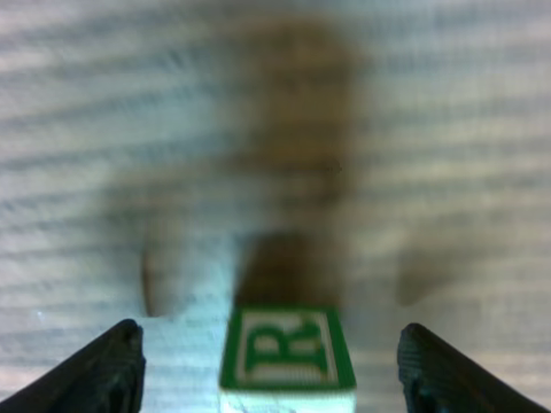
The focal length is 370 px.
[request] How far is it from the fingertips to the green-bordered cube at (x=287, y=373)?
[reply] 0.014 m
